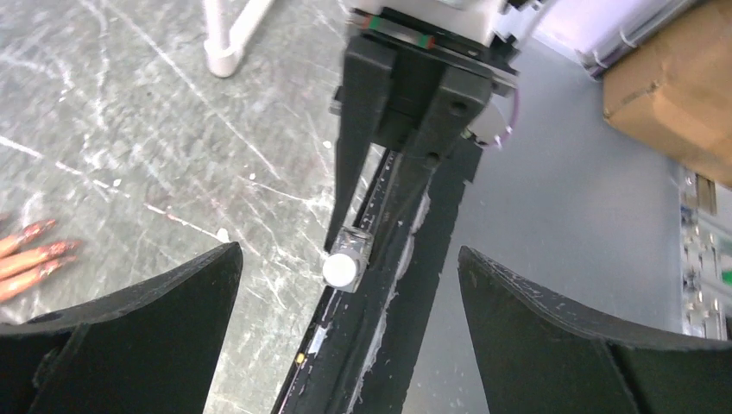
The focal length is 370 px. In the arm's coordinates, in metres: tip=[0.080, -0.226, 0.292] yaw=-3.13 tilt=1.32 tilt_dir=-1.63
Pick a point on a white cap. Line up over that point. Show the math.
White cap: pixel (339, 266)
Spot straight below the gripper: (286, 329)
Gap right in the image ~ 0.006 m
Gap up in the image ~ 0.009 m
Image right, in the arm's axes = (cos(yaw), sin(yaw)) = (cos(-3.13), sin(-3.13)) = (-1.000, -0.012)
Image up, in the arm's axes = (-sin(yaw), cos(yaw)) = (0.012, -1.000)
Move = gap right * image right + gap up * image up = 0.006 * (-1.000, -0.012) + 0.009 * (0.012, -1.000) = (-0.006, -0.009) m
Goal = tip + move = (0.080, -0.226) + (-0.006, -0.009) = (0.074, -0.235) m
Distance to move = sqrt((-0.006)**2 + (-0.009)**2) = 0.011 m
Already lined up (within 0.02 m)? 0.011 < 0.02, so yes
